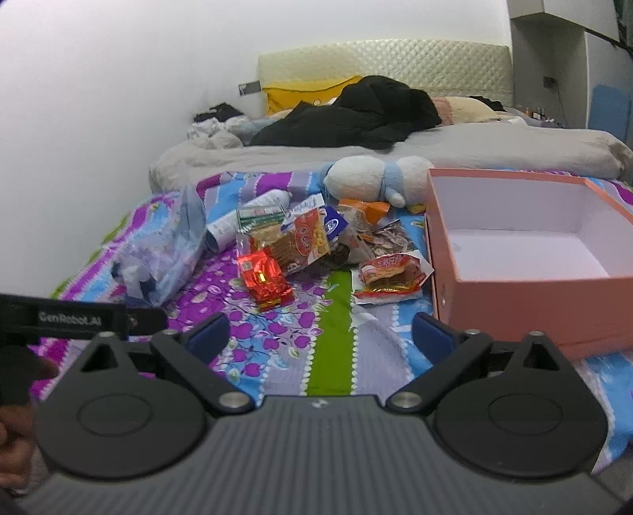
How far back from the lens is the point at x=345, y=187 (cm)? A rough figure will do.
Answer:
57 centimeters
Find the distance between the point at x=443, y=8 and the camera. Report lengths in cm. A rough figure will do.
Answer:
142 centimeters
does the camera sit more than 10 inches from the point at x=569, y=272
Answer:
Yes
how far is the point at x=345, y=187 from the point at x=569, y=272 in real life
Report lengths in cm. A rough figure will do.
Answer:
45 centimeters
